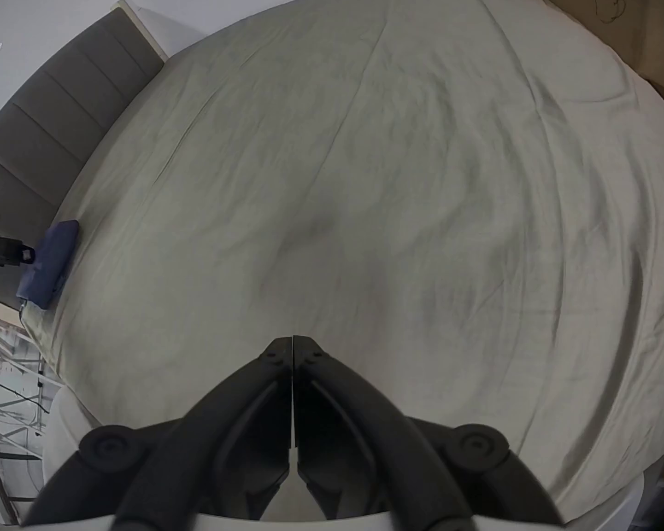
The spot at (x=218, y=155) has a depth from the camera of 0.286 metres.
The spot at (x=408, y=128) has a depth from the camera of 0.229 metres.
The spot at (x=489, y=273) has a depth from the camera of 0.168 metres.
The spot at (x=151, y=72) has a depth from the camera of 0.668 metres.
